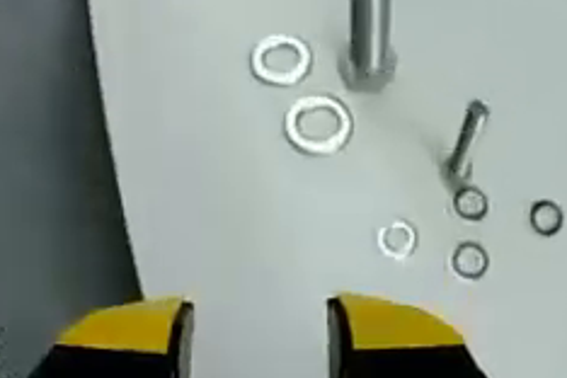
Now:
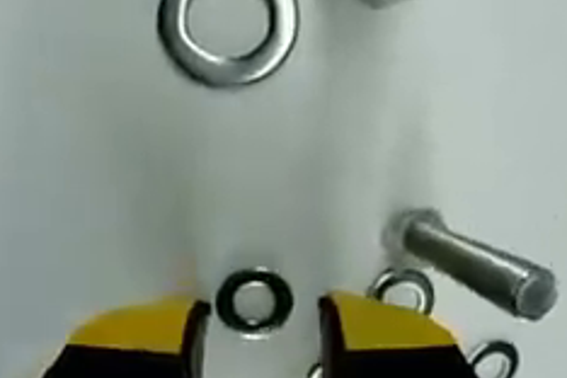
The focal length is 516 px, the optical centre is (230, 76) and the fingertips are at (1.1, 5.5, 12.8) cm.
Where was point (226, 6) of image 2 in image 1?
[314, 121]
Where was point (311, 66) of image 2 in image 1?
[366, 127]
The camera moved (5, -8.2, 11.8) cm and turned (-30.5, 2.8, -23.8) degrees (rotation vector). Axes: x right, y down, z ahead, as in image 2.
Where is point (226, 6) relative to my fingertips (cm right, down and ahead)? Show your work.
Match in image 1: (314, 121)
Lens distortion: small
Corrected for the turn = (314, 121) rotated by (30.5, -2.8, 23.8) degrees = (328, -132)
Parallax in y = -132 − 6 = -138 px
Pixels from centre = -132 − 76 = -208 px
Depth = (focal length × move down − pixels from centre × move ahead) ÷ parallax = (516 × (-8.2) − (-208) × 11.8) ÷ (-138) = (-4231.2 − (-2454.4)) ÷ (-138) = -1776.8 ÷ (-138) = 12.9 cm
Right of the camera = (x − centre x) × depth ÷ focal length = (226 − 230) × 12.9 ÷ 516 = -0.1 cm
Down from the camera = (y − centre y) × depth ÷ focal length = (6 − 76) × 12.9 ÷ 516 = -1.8 cm
From the fingertips = (right, down, depth) − fingertips = (-0.1, -1.8, 12.9) − (1.1, 5.5, 12.8) = (-1.2, -7.3, 0.1) cm
Would the fingertips close on that exact spot? no
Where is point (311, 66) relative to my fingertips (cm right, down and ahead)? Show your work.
Match in image 1: (366, 127)
Lens distortion: small
Corrected for the turn = (366, 127) rotated by (30.5, -2.8, 23.8) degrees = (373, -102)
Parallax in y = -102 − 66 = -168 px
Pixels from centre = -102 − 76 = -178 px
Depth = (focal length × move down − pixels from centre × move ahead) ÷ parallax = (516 × (-8.2) − (-178) × 11.8) ÷ (-168) = (-4231.2 − (-2100.4)) ÷ (-168) = -2130.8 ÷ (-168) = 12.7 cm
Right of the camera = (x − centre x) × depth ÷ focal length = (311 − 230) × 12.7 ÷ 516 = 2.0 cm
Down from the camera = (y − centre y) × depth ÷ focal length = (66 − 76) × 12.7 ÷ 516 = -0.2 cm
From the fingertips = (right, down, depth) − fingertips = (2.0, -0.2, 12.7) − (1.1, 5.5, 12.8) = (0.9, -5.7, -0.1) cm
Would the fingertips close on that exact spot? no
